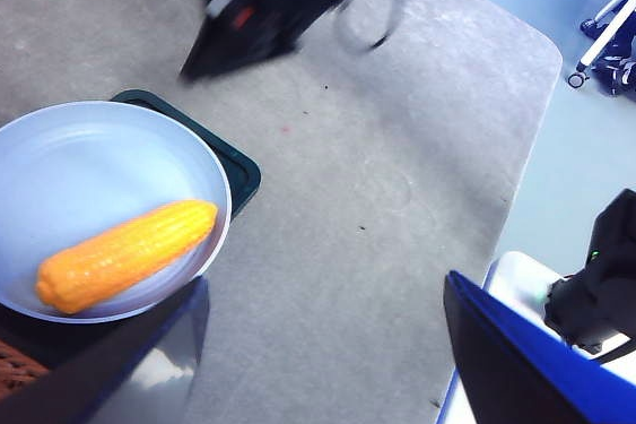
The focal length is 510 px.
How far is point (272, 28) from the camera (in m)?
0.404
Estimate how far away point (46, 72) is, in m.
0.510
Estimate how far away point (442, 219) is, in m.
0.549
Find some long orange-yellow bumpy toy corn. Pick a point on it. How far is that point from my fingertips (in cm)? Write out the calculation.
Where the fingertips would meet: pixel (332, 288), depth ≈ 12.3 cm
Long orange-yellow bumpy toy corn: pixel (89, 271), depth ≈ 36.4 cm
Forward = object depth − fingertip depth = 36.4 − 12.3 = 24.1 cm
Right of the fingertips ≈ -16.9 cm
Down from the fingertips ≈ 4.6 cm
Distance = √(forward² + right² + down²) = √(24.1² + (-16.9)² + 4.6²) = 29.8 cm
